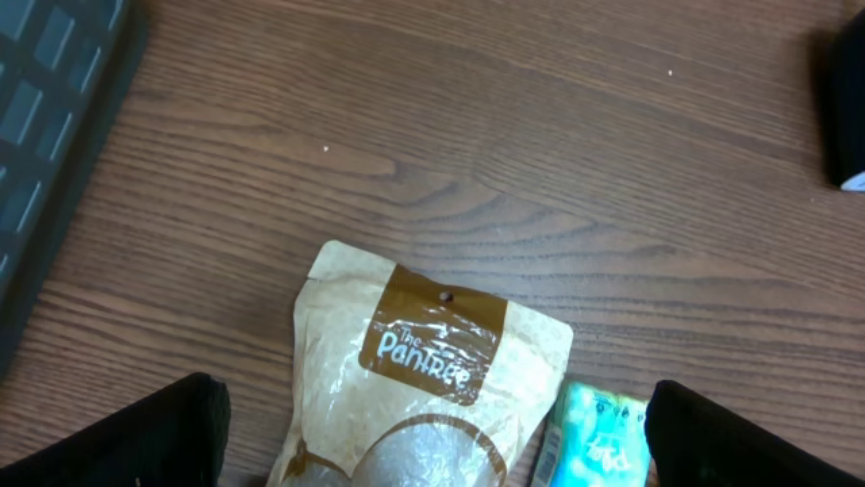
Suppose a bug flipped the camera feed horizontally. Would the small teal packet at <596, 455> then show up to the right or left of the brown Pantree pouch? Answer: Left.
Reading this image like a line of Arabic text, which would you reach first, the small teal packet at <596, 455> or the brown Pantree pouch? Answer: The small teal packet.
